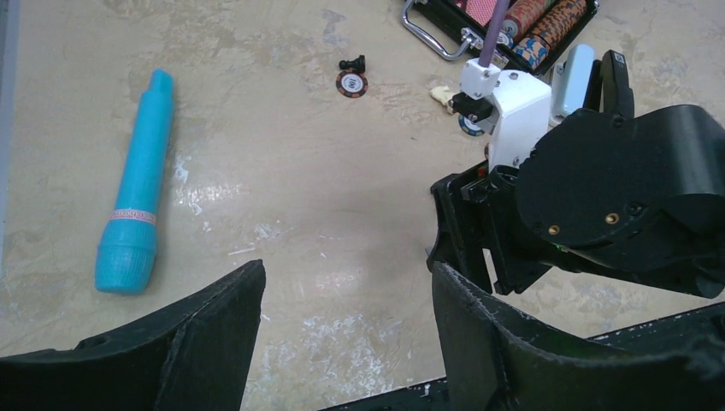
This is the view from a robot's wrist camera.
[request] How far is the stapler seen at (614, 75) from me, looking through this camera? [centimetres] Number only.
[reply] 48.2
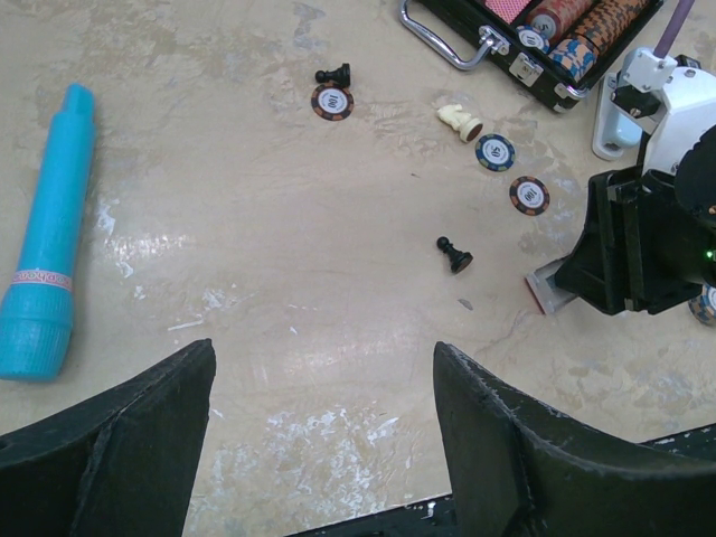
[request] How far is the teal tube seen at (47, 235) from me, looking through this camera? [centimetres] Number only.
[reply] 32.9
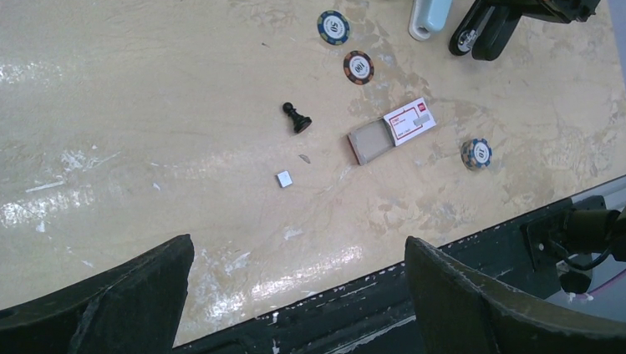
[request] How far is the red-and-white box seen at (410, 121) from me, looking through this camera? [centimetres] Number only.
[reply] 42.7
